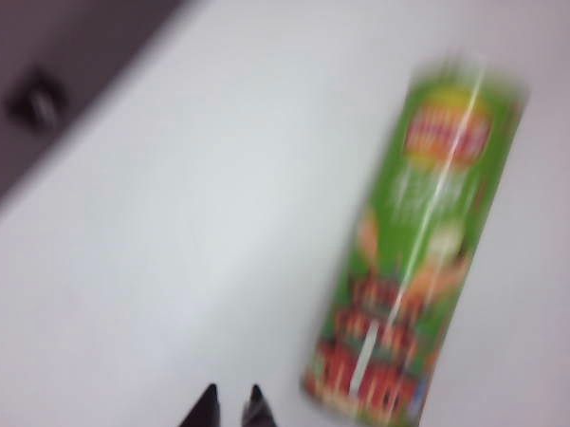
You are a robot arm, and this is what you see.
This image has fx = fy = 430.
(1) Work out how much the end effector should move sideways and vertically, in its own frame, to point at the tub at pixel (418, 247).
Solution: You'd move 85 millimetres to the right and 41 millimetres down.
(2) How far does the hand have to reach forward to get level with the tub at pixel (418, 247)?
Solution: Around 133 millimetres to go.
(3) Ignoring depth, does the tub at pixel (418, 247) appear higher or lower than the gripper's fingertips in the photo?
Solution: The tub at pixel (418, 247) is higher in the photo.
